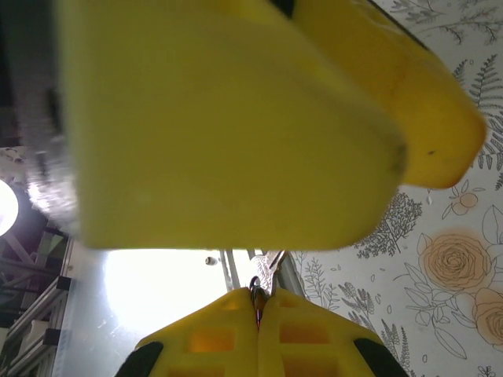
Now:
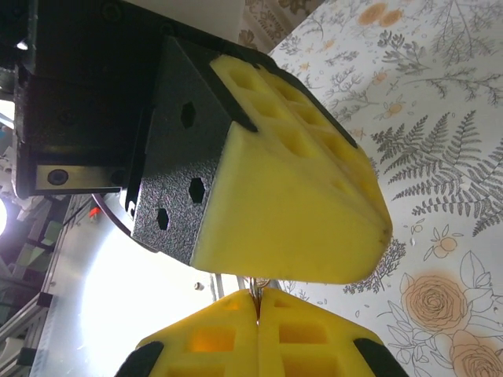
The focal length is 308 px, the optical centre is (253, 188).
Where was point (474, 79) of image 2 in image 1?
[494, 20]
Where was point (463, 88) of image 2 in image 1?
[482, 31]
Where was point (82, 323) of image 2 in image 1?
[100, 304]
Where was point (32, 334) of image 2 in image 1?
[55, 316]
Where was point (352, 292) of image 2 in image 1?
[366, 256]
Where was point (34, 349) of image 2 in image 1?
[58, 330]
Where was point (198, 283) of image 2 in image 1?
[209, 258]
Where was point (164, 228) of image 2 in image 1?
moved
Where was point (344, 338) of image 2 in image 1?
on the gripper
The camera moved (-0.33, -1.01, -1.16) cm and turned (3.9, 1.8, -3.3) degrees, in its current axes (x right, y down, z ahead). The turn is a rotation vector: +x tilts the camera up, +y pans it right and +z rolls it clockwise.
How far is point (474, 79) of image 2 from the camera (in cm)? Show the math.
Same point in image 1: (494, 20)
Lens distortion: small
Corrected for the turn = (494, 20) rotated by (-3.9, -1.8, 3.3) degrees = (480, 63)
Shift in y = 63 - 79 = -16 px
Pixels from centre = 63 - 188 = -125 px
Depth = (focal length · move down - pixels from centre · move ahead) / shift = (308 · (-1.01) - (-125) · (-1.16)) / (-16) = (-311.08 - 145) / (-16) = -456.08 / (-16) = 28.5 cm
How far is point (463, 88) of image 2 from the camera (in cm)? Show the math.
Same point in image 1: (482, 31)
Lens distortion: small
Corrected for the turn = (482, 31) rotated by (-3.9, -1.8, 3.3) degrees = (468, 72)
Shift in y = 72 - 88 = -16 px
Pixels from centre = 72 - 188 = -116 px
Depth = (focal length · move down - pixels from centre · move ahead) / shift = (308 · (-1.01) - (-116) · (-1.16)) / (-16) = (-311.08 - 134.56) / (-16) = -445.64 / (-16) = 27.9 cm
